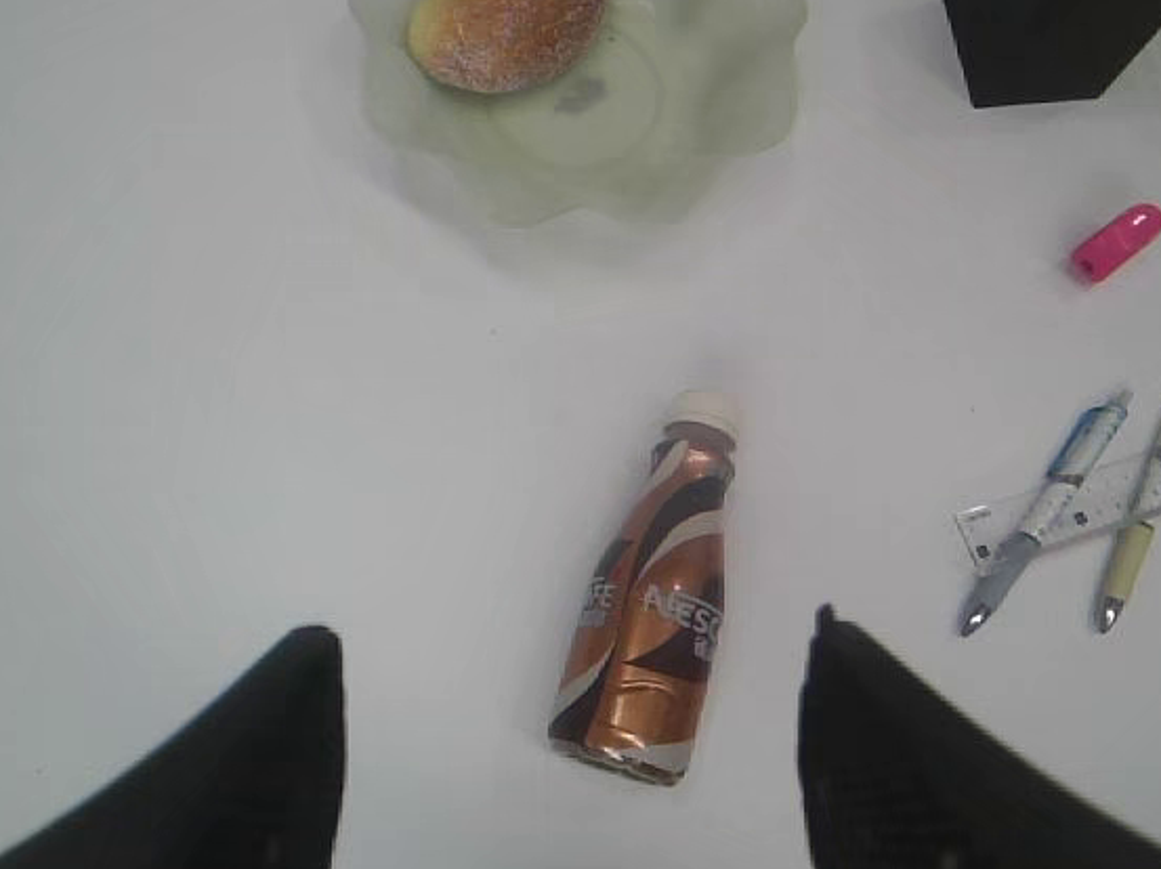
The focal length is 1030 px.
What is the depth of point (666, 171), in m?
0.526
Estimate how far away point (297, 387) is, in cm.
48.5
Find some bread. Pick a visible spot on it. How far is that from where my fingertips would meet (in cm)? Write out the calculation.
Where the fingertips would meet: at (575, 698), depth ≈ 12.0 cm
Bread: at (504, 24), depth ≈ 48.8 cm
Forward = object depth − fingertip depth = 48.8 − 12.0 = 36.8 cm
Right of the fingertips ≈ -2.6 cm
Down from the fingertips ≈ -22.1 cm
Straight-line distance = √(forward² + right² + down²) = √(36.8² + (-2.6)² + (-22.1)²) = 43.0 cm
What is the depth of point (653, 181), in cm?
52.4
